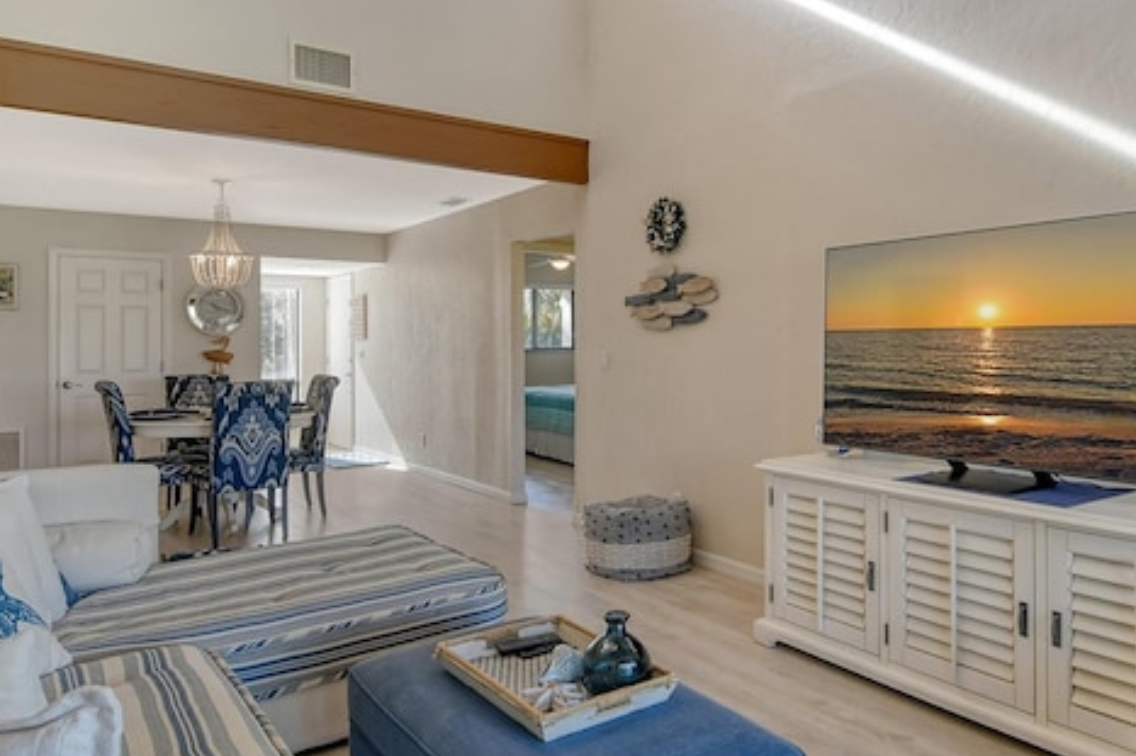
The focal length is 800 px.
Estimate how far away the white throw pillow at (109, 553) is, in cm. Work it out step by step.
Endpoints: (54, 561), (159, 546)
Real span ≈ 33.7 cm
Span in the image = √((159 - 54)² + (561 - 546)²) = 106 px
Depth = focal length · real span / span in the image = 800 · 33.7 / 106 = 254.3 cm
